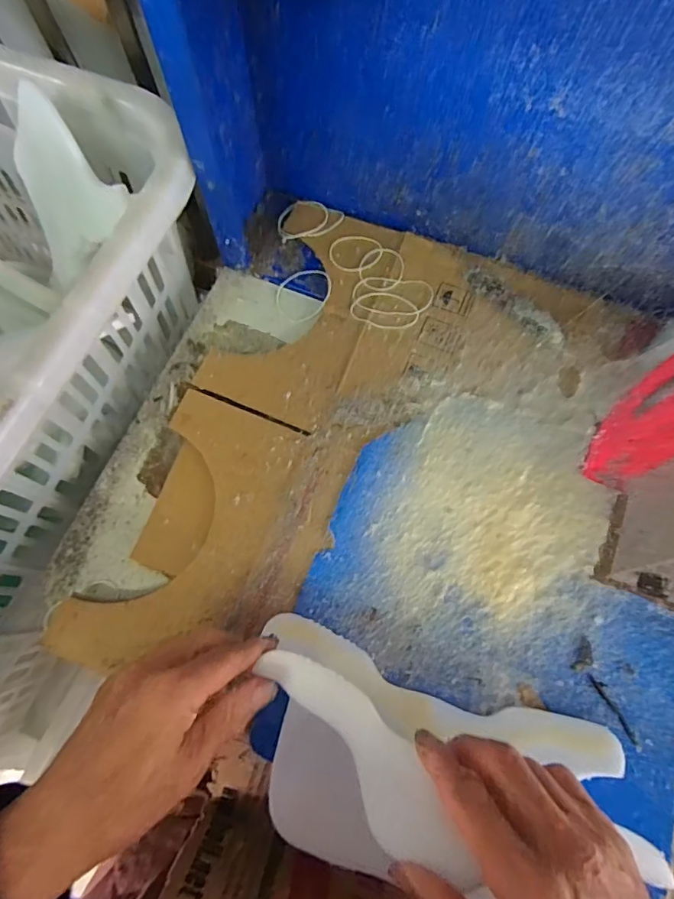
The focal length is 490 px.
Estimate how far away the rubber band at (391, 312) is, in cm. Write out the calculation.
Edges: (351, 303), (419, 319)
Physical size ≈ 6.9 cm
Apparent size = sqrt((419 - 351)^2 + (319 - 303)^2) = 70 px
Distance = focal length * physical size / apparent size = 490 * 6.9 / 70 = 48.3 cm
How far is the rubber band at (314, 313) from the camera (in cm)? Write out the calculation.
Edges: (275, 296), (329, 296)
Physical size ≈ 5.5 cm
Apparent size = 329 - 275 = 54 px
Distance = focal length * physical size / apparent size = 490 * 5.5 / 54 = 49.9 cm
